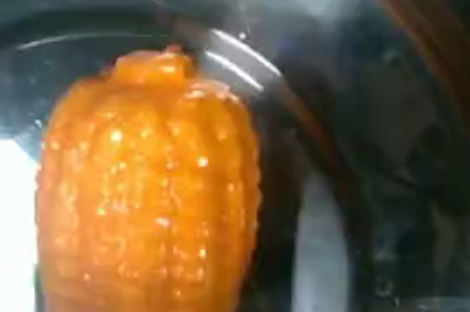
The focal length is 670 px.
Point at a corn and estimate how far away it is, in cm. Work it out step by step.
Position in the image: (146, 234)
Edges: (42, 286), (241, 286)
Span in the image = 241 - 42 = 199 px
Actual span ~ 3.8 cm
Depth = focal length * actual span / span in the image = 670 * 3.8 / 199 = 12.8 cm
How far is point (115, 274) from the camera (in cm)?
12.2
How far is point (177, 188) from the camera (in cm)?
12.1
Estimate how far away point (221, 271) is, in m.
0.125
